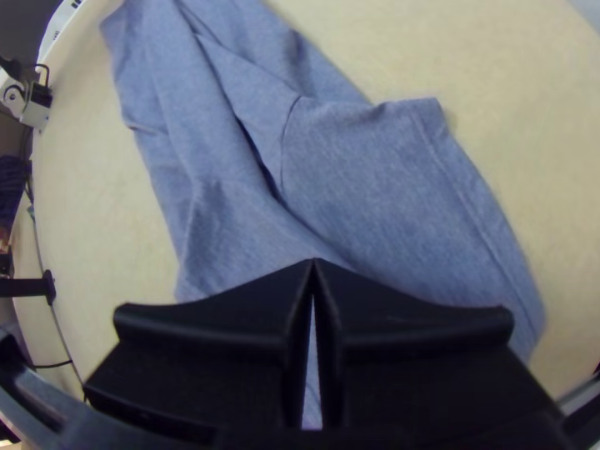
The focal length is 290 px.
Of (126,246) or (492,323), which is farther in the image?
(126,246)

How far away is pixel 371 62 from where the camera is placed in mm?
171

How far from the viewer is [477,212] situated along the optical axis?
0.14 metres

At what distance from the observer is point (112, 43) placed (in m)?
0.28

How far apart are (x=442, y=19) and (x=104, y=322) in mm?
439

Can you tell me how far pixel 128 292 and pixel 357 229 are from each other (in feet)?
0.75

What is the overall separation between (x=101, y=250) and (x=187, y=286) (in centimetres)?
17.7

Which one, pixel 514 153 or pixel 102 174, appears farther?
pixel 102 174

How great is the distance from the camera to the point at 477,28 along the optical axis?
0.470 feet

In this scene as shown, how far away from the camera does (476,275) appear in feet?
0.47

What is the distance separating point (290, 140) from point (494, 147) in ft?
0.42

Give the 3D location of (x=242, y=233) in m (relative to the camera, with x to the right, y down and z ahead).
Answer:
(-0.033, 0.005, 0.160)

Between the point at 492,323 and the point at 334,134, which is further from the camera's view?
the point at 334,134

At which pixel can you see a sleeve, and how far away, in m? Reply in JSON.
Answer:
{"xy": [415, 192], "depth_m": 0.151}

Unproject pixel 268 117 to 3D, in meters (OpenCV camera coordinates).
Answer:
(-0.020, -0.065, 0.167)

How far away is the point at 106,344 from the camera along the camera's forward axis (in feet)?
0.85

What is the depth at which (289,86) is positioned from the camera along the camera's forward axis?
16.8 cm

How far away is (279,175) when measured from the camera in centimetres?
16.2
